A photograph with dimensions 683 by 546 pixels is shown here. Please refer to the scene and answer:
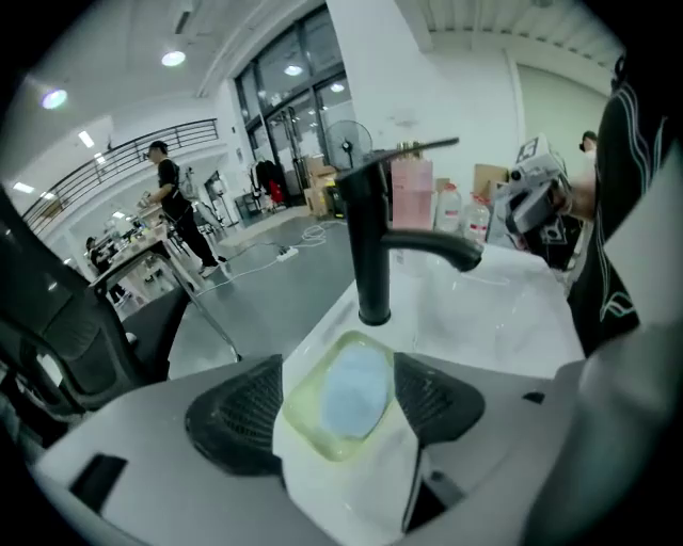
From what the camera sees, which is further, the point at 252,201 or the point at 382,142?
the point at 252,201

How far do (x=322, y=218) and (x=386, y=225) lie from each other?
2776mm

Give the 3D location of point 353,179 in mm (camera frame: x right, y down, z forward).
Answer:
(10, -75, 116)

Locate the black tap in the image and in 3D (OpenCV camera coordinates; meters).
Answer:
(372, 244), at (0.030, -0.028, 0.147)

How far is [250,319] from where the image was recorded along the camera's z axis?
41.14 inches

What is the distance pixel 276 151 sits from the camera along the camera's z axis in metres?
3.516

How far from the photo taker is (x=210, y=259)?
5.830 feet

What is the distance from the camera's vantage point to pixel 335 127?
2460 millimetres

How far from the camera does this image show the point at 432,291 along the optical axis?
0.899ft

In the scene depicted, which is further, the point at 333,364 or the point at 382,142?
the point at 382,142

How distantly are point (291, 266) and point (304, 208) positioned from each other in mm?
2606

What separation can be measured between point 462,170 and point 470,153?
271 mm

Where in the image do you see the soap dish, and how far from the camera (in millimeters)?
(303,414), 132 millimeters

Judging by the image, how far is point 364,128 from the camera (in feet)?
6.876

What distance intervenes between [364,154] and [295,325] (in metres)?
2.821

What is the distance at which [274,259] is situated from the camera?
1.731 meters

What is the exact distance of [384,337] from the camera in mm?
204

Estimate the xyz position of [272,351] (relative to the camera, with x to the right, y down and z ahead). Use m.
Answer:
(-0.388, 0.433, 0.823)

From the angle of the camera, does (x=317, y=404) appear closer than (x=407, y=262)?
Yes
